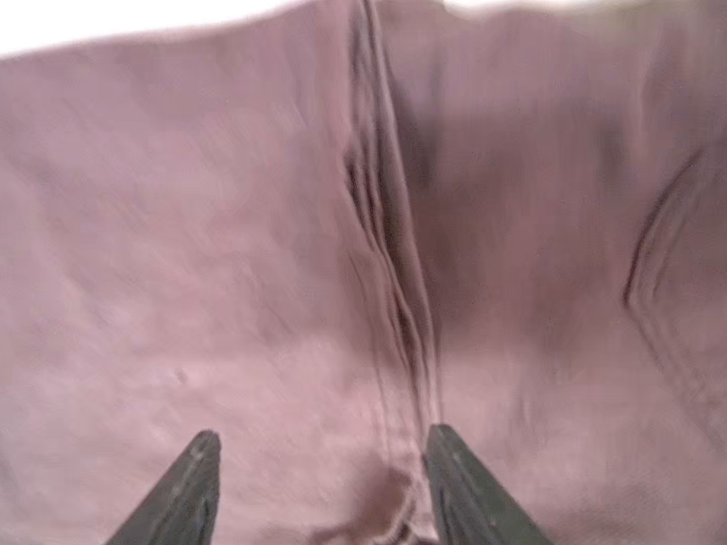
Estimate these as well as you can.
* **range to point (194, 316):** 7 in.
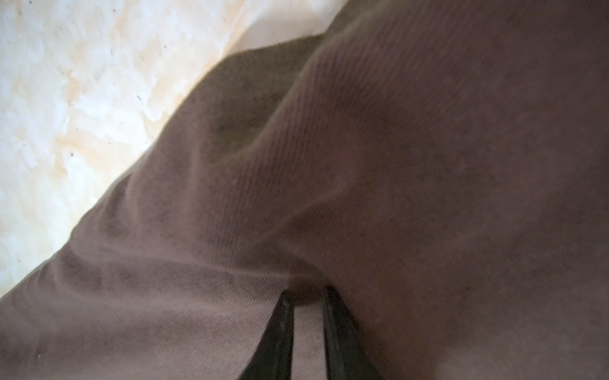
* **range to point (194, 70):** 4 in.
